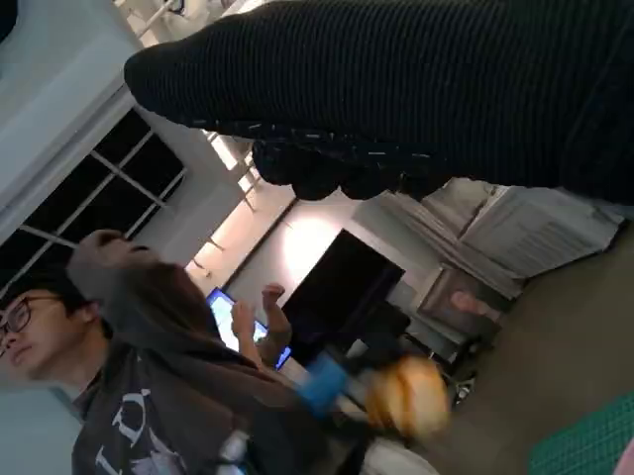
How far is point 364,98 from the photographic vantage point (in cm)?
6.8

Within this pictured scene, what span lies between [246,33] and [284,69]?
11 mm

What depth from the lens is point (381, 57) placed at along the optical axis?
66 mm

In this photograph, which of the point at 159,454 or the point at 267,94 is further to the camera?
the point at 159,454

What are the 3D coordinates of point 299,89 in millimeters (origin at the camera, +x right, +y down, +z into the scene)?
(-3, -26, 71)

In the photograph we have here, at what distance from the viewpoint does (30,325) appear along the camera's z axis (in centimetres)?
58.9

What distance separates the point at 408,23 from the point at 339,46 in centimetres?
1.2

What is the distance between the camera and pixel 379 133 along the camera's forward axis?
7.0cm

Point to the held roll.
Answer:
[407,394]

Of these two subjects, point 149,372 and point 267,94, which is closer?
point 267,94

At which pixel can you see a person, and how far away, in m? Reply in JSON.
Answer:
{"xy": [140, 377], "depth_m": 0.547}

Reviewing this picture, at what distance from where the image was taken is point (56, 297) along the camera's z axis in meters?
0.611

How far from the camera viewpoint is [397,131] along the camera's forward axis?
6.9 cm

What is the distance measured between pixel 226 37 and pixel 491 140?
0.052m

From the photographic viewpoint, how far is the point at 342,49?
67mm

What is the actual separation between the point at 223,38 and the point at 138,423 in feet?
1.850

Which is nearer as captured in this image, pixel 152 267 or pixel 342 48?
pixel 342 48

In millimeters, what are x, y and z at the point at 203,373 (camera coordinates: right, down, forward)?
(-147, 181, 521)

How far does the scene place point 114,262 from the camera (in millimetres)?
555
